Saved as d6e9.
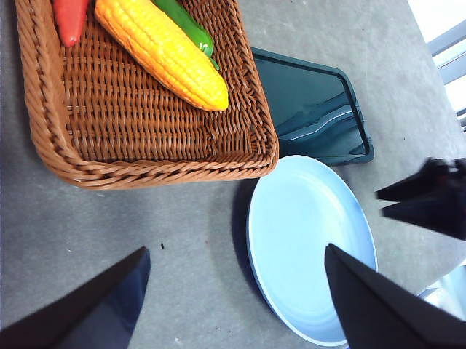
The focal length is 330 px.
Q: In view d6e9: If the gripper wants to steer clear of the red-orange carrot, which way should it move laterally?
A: right
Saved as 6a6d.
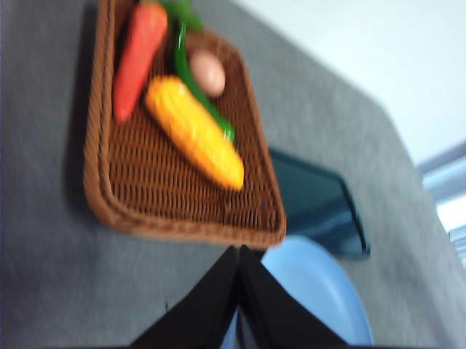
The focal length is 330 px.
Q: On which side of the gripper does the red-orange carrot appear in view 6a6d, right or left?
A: left
